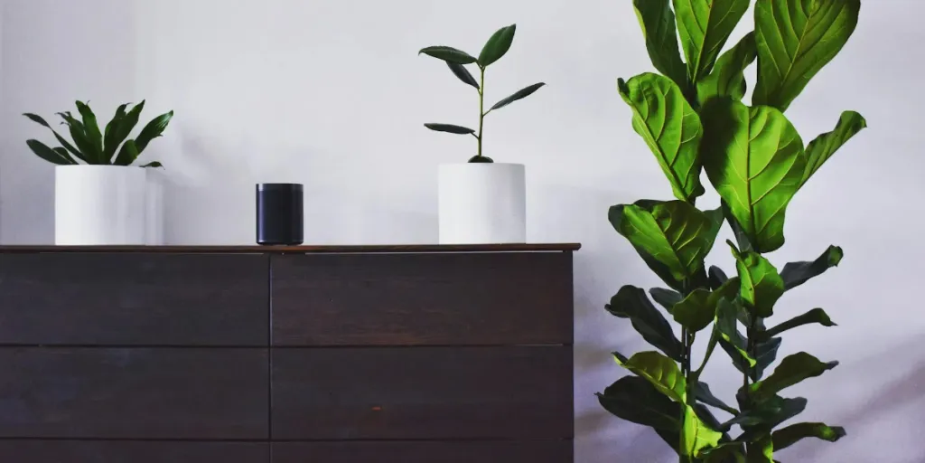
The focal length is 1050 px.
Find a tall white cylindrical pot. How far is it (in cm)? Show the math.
Position in the image: (100, 204)
Edges: (54, 205), (147, 204)
Size in the image = √((147 − 54)² + (205 − 204)²) = 93 px
True size ≈ 24.3 cm
Depth = focal length × true size / size in the image = 1050 × 24.3 / 93 = 274.4 cm
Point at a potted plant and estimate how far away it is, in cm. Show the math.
Position in the image: (480, 178)
Edges: (482, 242), (486, 42)
Size in the image = √((486 − 482)² + (242 − 42)²) = 200 px
True size ≈ 51.3 cm
Depth = focal length × true size / size in the image = 1050 × 51.3 / 200 = 269.3 cm
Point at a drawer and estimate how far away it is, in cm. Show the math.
Position in the image: (424, 299)
Edges: (274, 299), (571, 299)
Size in the image = 571 − 274 = 297 px
True size ≈ 73.8 cm
Depth = focal length × true size / size in the image = 1050 × 73.8 / 297 = 260.9 cm
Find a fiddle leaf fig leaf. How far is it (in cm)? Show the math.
Position in the image: (753, 165)
Edges: (734, 101), (775, 249)
Size in the image = √((775 − 734)² + (249 − 101)²) = 154 px
True size ≈ 35.4 cm
Depth = focal length × true size / size in the image = 1050 × 35.4 / 154 = 241.4 cm
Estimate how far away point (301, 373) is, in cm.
262.3
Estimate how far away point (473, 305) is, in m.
2.617
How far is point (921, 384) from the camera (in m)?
3.097
